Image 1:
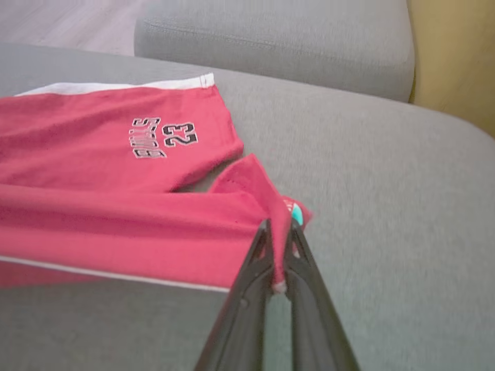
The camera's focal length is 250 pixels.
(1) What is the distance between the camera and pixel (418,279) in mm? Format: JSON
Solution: {"result_mm": 199}
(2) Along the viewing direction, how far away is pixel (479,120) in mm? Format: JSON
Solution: {"result_mm": 405}
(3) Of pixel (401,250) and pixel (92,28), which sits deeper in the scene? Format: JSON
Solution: {"result": "pixel (92,28)"}
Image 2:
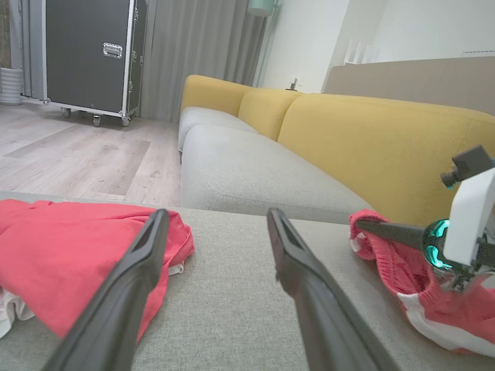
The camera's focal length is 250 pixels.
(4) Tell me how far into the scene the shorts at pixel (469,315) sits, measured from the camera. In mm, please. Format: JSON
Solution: {"result_mm": 239}
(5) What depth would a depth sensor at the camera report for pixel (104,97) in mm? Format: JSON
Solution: {"result_mm": 2193}
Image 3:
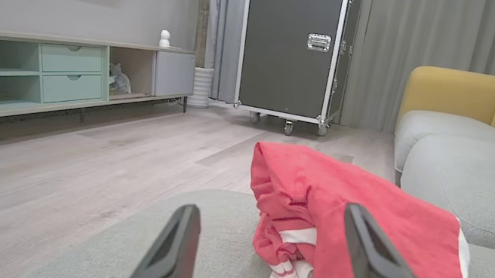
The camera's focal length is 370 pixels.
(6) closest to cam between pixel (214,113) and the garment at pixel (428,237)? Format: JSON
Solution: {"result": "garment at pixel (428,237)"}
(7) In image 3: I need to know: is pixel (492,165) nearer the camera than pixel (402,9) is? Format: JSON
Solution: {"result": true}
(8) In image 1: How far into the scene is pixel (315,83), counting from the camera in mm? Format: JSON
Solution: {"result_mm": 477}
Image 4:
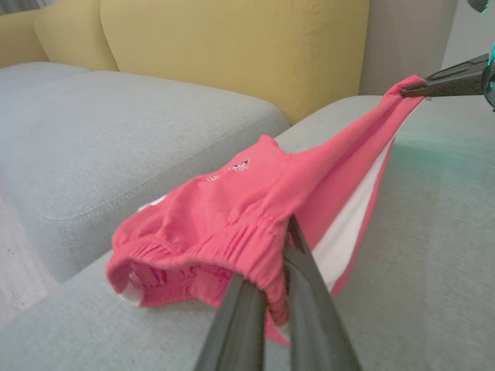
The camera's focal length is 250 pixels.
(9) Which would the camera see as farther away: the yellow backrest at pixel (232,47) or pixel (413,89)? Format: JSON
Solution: {"result": "yellow backrest at pixel (232,47)"}
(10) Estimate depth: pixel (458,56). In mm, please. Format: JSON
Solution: {"result_mm": 791}
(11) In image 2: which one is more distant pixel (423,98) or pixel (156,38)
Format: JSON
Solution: {"result": "pixel (156,38)"}
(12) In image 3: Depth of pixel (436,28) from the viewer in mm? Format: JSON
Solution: {"result_mm": 3348}
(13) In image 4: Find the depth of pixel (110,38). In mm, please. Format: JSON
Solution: {"result_mm": 1233}
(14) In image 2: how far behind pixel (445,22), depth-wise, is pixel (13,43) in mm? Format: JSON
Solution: {"result_mm": 1137}
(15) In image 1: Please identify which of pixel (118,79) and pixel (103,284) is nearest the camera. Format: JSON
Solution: {"result": "pixel (103,284)"}
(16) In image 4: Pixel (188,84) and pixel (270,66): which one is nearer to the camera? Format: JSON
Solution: {"result": "pixel (270,66)"}
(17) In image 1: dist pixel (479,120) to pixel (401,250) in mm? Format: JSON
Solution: {"result_mm": 371}
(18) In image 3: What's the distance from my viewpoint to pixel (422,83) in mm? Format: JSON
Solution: {"result_mm": 2689}
